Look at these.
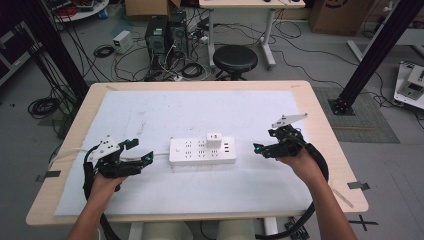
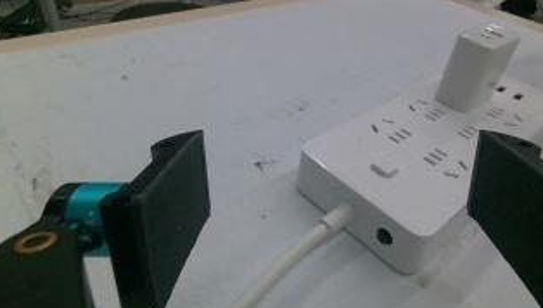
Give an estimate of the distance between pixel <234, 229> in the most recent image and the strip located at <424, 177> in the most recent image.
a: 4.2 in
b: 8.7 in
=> a
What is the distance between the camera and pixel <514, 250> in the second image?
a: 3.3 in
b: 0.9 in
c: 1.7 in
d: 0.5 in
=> a
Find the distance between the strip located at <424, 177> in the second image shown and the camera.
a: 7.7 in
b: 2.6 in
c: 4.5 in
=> a
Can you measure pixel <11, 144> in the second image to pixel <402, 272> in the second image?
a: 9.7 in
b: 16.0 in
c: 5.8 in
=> a
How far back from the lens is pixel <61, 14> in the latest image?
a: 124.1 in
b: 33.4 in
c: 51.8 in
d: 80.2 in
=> d
